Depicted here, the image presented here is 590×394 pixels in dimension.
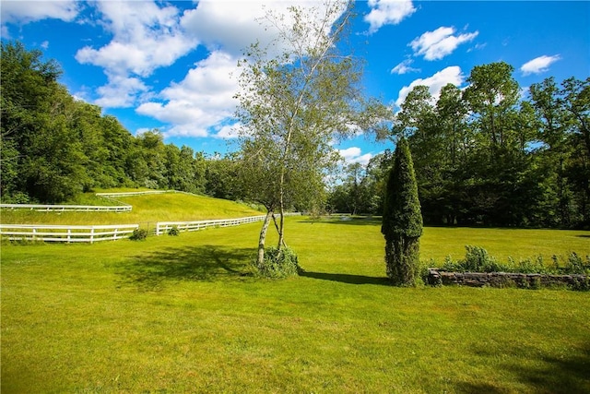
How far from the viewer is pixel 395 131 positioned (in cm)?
4272

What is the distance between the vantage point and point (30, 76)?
36.9 metres

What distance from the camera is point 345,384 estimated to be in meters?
4.16

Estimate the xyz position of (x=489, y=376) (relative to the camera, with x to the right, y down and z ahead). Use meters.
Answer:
(2.80, 2.58, 4.38)

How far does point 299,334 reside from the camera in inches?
233

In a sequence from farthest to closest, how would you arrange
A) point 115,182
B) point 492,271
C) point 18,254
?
point 115,182 → point 18,254 → point 492,271

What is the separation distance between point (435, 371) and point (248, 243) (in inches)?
674

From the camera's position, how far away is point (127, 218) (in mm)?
34312

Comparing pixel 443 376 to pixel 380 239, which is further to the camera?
pixel 380 239

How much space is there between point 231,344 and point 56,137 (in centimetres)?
4383

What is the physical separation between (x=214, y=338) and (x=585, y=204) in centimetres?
4418

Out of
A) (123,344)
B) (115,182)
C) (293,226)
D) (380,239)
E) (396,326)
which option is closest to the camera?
(123,344)

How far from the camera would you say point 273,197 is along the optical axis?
11.8 meters

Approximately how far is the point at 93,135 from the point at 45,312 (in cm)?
5499

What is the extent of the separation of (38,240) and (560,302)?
2288 cm

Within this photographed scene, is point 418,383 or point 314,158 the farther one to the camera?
point 314,158

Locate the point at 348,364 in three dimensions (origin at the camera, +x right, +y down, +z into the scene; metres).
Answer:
(0.84, 2.60, 4.70)

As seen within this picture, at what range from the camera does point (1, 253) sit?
13.8m

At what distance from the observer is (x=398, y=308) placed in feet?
24.7

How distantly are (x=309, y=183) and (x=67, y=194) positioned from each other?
40.2 metres

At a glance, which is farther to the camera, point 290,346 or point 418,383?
point 290,346

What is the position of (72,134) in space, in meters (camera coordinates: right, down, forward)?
(-29.32, -8.25, 39.97)

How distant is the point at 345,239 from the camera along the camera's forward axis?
2297 cm
